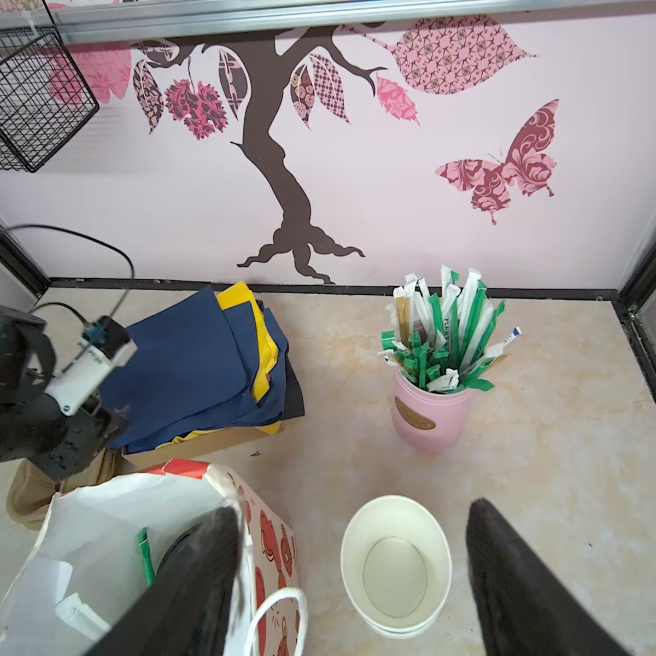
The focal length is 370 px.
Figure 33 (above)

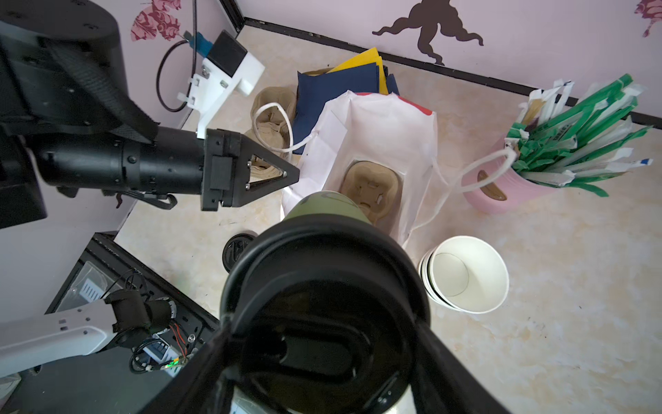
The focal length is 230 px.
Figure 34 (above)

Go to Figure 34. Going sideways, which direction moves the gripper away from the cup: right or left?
Left
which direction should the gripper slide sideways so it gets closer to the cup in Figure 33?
Right
